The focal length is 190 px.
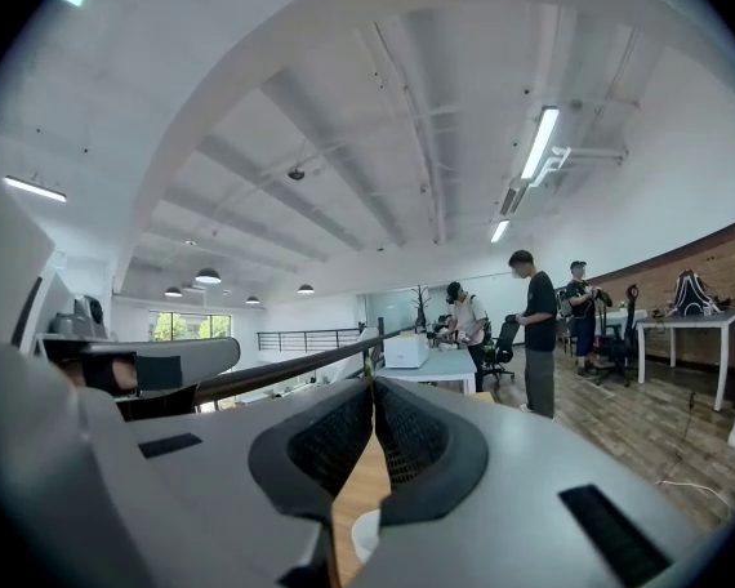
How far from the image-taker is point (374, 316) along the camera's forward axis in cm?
648.6

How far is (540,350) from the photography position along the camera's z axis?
1310 mm

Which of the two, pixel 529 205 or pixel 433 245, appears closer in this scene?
pixel 529 205

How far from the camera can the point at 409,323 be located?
615.4cm

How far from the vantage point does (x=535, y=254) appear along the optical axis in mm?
4156

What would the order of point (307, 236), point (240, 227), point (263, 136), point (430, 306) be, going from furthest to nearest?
1. point (430, 306)
2. point (307, 236)
3. point (240, 227)
4. point (263, 136)

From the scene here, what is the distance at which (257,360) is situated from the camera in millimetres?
7198

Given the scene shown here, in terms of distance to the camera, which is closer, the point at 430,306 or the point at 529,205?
the point at 529,205

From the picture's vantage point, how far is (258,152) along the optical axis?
2244 millimetres

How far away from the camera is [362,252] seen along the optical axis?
6.32 meters

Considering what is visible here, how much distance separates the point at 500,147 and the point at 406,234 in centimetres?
337.8

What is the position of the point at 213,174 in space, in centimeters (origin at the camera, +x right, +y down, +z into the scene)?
(-254.2, -189.8, 239.3)

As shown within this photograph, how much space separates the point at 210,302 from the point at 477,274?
858.1 centimetres

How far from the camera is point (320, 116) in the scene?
1.80 m

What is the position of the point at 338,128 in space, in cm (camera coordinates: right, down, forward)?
(-39.8, -210.7, 200.3)

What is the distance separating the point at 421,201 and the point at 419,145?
1.71 meters

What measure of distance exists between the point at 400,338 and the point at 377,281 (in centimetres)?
457.4

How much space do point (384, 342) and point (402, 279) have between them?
4418mm

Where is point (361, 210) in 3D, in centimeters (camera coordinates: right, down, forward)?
(-14.2, -186.0, 412.9)

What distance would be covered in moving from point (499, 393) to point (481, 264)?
3949 mm

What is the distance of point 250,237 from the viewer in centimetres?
458.8

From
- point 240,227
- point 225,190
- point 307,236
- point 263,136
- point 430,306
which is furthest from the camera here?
point 430,306
